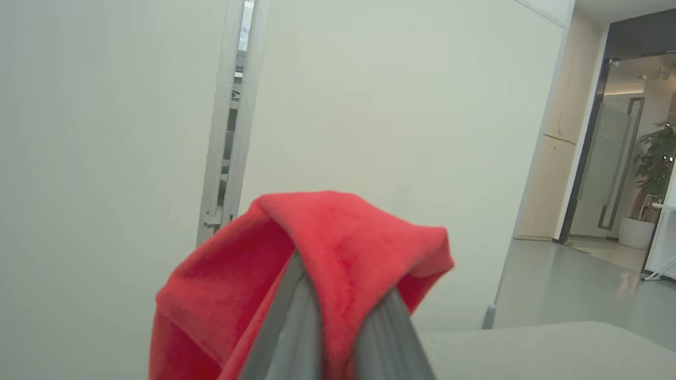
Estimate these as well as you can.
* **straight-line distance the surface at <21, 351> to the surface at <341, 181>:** 78.7 centimeters.
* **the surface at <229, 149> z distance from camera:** 69.5 centimeters.
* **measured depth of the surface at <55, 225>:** 58.6 centimeters.
